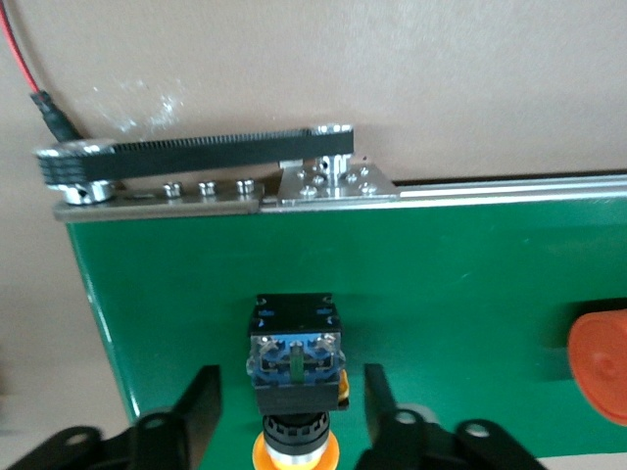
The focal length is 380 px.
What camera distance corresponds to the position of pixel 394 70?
0.635 feet

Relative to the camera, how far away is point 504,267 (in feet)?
0.524

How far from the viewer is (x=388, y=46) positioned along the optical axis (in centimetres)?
18.9

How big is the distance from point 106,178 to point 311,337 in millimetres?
99

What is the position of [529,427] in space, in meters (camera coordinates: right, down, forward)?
(0.110, 0.097, 0.193)

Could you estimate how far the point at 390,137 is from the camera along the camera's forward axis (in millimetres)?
206

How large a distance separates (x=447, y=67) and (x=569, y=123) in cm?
7.9

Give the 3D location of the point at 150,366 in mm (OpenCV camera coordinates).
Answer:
(-76, 59, 173)

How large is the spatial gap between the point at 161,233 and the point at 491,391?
16.9cm

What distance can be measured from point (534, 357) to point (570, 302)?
3.2 centimetres

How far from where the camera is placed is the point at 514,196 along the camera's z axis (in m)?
0.149

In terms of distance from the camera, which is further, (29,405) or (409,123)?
(29,405)

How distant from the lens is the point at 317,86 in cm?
19.4

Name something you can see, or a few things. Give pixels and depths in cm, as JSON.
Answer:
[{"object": "yellow button", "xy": [295, 367], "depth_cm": 14.2}]

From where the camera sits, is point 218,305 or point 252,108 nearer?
point 218,305

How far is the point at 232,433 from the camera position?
0.618 ft

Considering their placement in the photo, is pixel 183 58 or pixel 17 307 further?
pixel 17 307

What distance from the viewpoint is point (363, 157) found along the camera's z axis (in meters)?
0.209
